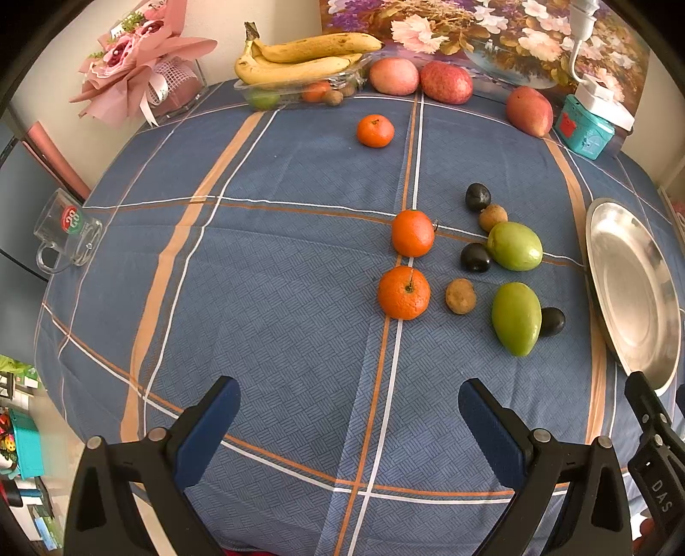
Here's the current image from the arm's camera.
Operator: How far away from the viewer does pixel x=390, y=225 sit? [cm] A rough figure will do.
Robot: Approximately 21cm.
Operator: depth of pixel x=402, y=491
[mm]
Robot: Approximately 140mm.
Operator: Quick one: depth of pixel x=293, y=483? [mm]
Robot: Approximately 147mm.
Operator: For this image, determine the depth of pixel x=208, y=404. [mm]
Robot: Approximately 78mm.
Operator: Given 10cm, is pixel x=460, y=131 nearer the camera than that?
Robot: No.
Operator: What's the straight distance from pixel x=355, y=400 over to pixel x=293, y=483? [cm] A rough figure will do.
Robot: Approximately 8cm.
